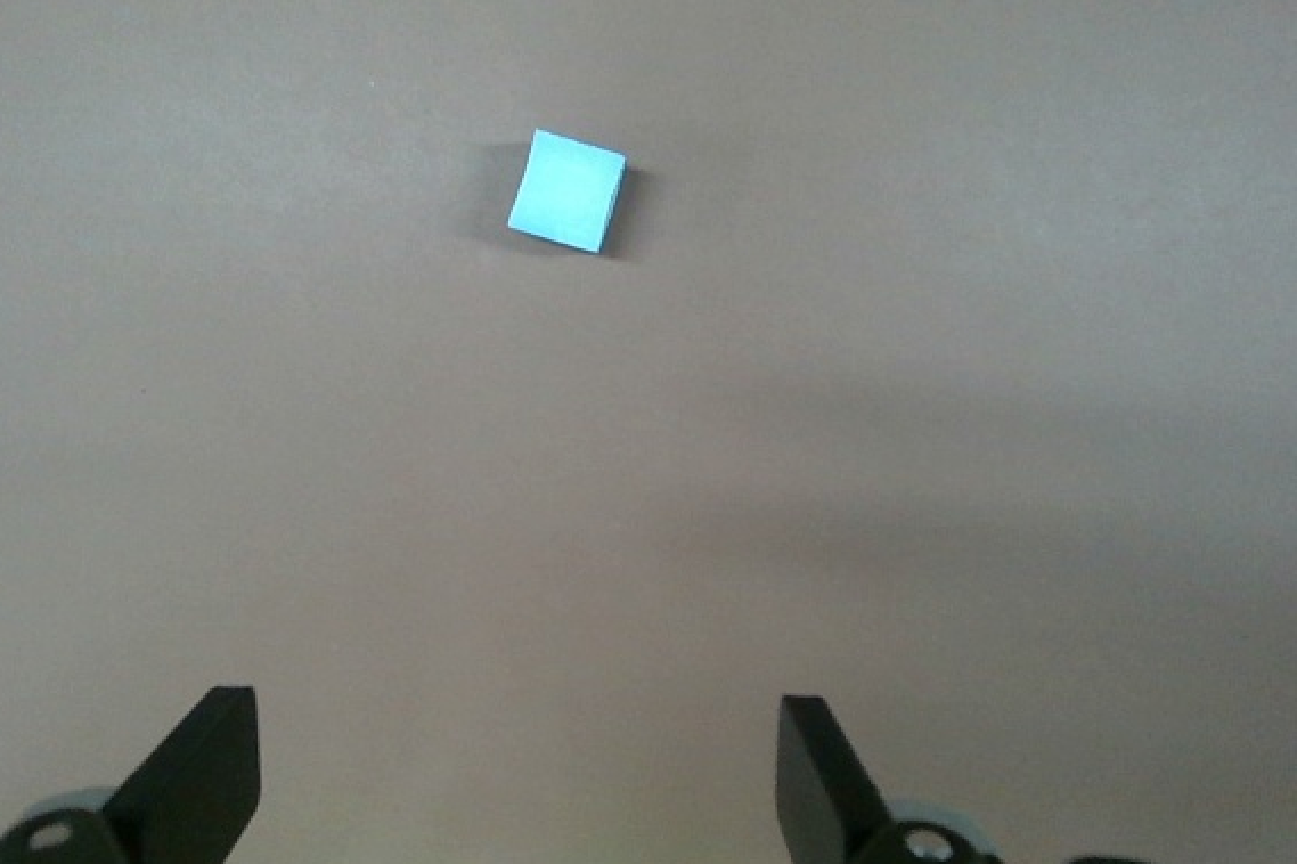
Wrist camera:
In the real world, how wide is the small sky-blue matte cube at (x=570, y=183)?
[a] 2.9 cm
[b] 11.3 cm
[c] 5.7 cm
c
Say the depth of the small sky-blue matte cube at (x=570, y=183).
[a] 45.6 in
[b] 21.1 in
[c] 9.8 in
b
